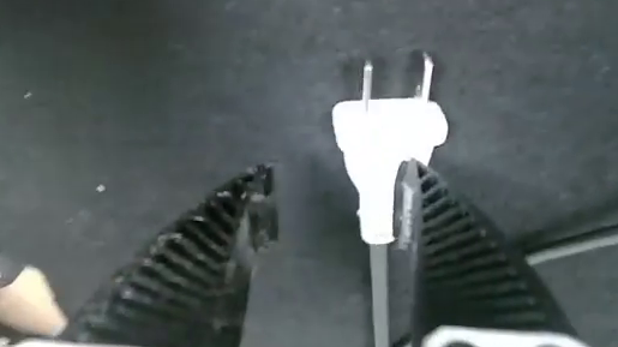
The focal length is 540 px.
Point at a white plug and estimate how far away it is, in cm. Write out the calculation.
Pixel: (384, 132)
Edge pixels: (345, 160), (446, 135)
Size in the image = √((446 − 345)² + (160 − 135)²) = 104 px
True size ≈ 2.4 cm
Depth = focal length × true size ÷ size in the image = 540 × 2.4 ÷ 104 = 12.5 cm
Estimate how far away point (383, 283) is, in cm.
15.4
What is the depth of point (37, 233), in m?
0.167
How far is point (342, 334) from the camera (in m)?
0.172
